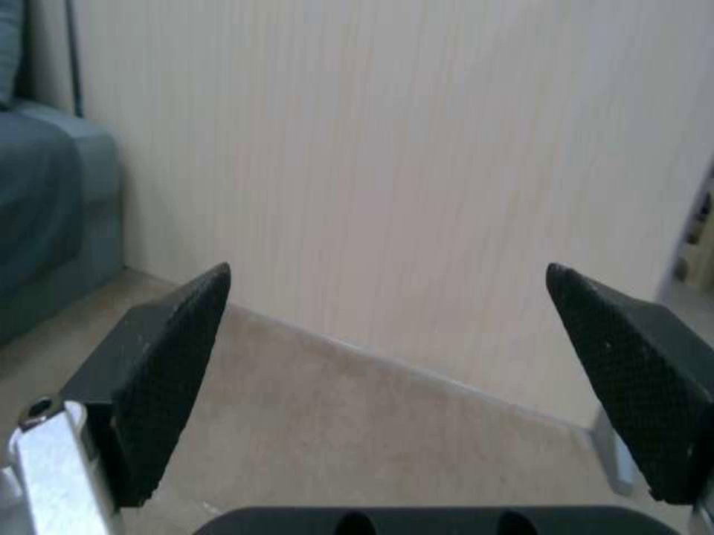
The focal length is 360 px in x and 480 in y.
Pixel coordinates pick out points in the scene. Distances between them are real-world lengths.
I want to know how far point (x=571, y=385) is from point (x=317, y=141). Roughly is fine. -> 68 centimetres
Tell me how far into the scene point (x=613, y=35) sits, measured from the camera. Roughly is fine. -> 57 centimetres
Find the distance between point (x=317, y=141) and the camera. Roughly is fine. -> 75 centimetres
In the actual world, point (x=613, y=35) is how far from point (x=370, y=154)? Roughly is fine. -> 43 centimetres
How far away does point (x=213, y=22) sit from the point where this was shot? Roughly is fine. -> 72 centimetres
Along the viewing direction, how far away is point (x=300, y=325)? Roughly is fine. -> 92 centimetres
